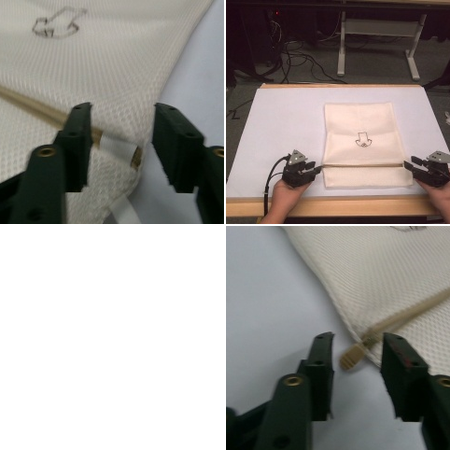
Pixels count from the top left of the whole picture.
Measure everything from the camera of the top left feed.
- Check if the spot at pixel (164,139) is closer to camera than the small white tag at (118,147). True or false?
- true
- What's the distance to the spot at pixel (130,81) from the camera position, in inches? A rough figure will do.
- 7 inches
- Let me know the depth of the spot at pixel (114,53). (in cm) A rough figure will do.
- 20 centimetres
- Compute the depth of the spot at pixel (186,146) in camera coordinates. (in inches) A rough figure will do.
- 3 inches
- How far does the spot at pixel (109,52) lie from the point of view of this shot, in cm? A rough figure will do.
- 20 centimetres
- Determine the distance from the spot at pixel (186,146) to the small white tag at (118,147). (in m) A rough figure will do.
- 0.05 metres
